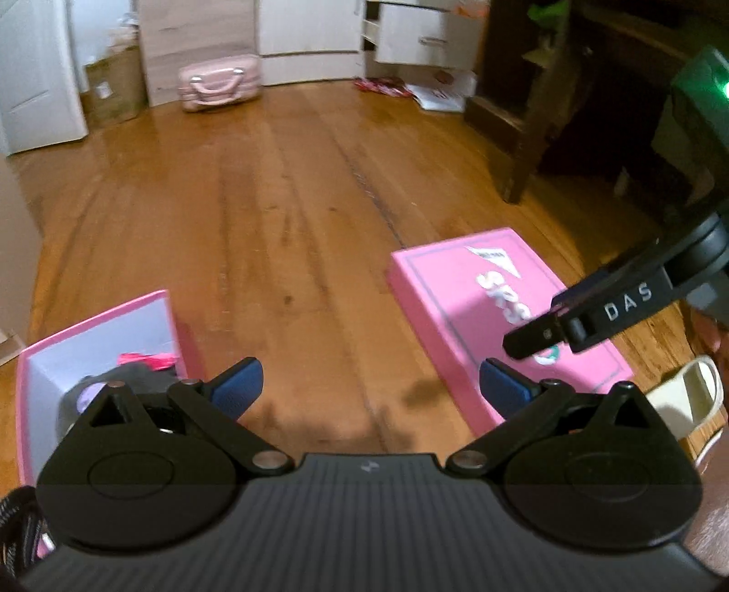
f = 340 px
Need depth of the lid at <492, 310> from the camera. 32 centimetres
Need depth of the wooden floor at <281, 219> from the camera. 46 centimetres
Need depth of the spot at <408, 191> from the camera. 52 centimetres
